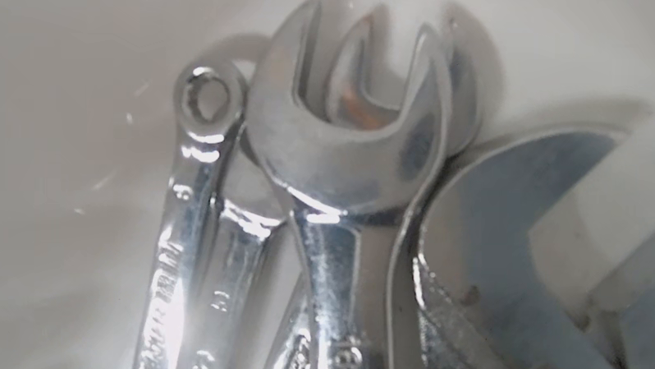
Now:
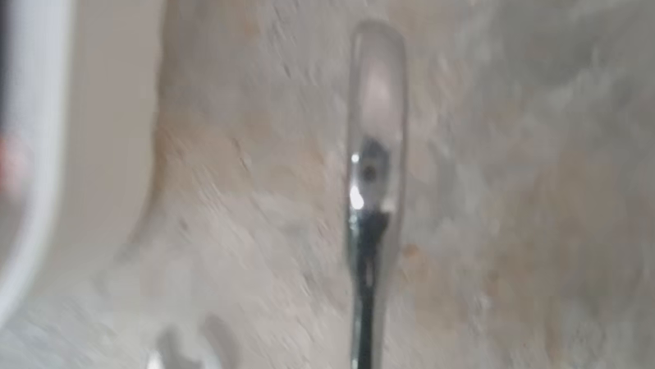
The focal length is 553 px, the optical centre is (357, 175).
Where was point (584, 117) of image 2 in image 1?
out of view
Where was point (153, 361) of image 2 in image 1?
out of view
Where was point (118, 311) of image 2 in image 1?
out of view
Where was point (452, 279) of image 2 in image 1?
out of view
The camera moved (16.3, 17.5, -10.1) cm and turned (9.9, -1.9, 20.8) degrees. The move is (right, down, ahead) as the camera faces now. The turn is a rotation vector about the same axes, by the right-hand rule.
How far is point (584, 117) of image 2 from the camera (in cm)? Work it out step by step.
Match in image 1: out of view, so can't triangulate
Depth by eye ≈ 16.6 cm
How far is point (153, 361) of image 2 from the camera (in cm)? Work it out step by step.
Match in image 1: out of view, so can't triangulate
Depth by eye ≈ 18.6 cm
